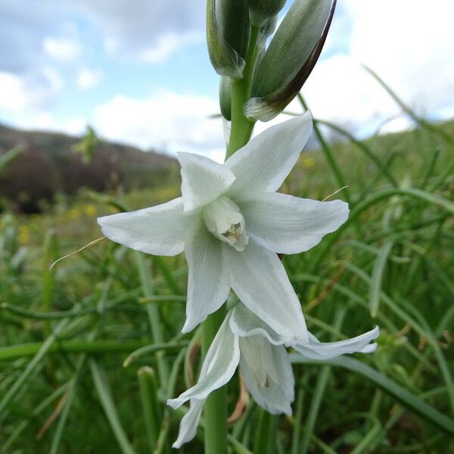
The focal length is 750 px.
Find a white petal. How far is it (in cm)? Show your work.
Position in the image: (291, 221)
Edge pixels: (246, 221), (346, 219)
Apparent size = sqrt((346 - 246)^2 + (221 - 219)^2) = 100 px
Physical size ≈ 2.1 cm
Depth = focal length * physical size / apparent size = 750 * 2.1 / 100 = 15.8 cm
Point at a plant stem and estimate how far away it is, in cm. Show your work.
Position in the image: (240, 97)
Edge pixels: (228, 157), (253, 26)
Apparent size = sqrt((253 - 228)^2 + (157 - 26)^2) = 133 px
Physical size ≈ 2.8 cm
Depth = focal length * physical size / apparent size = 750 * 2.8 / 133 = 15.8 cm
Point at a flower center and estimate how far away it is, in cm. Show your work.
Position in the image: (226, 222)
Edge pixels: (213, 201), (244, 250)
Apparent size = sqrt((244 - 213)^2 + (250 - 201)^2) = 58 px
Physical size ≈ 1.2 cm
Depth = focal length * physical size / apparent size = 750 * 1.2 / 58 = 15.5 cm
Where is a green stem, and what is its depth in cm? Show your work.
Position in the image: (216, 396)
Edge pixels: (213, 315), (217, 452)
Apparent size = sqrt((217 - 213)^2 + (452 - 315)^2) = 137 px
Physical size ≈ 3.0 cm
Depth = focal length * physical size / apparent size = 750 * 3.0 / 137 = 16.4 cm
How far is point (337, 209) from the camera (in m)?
0.146
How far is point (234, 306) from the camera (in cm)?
16.1
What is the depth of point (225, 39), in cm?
15.2
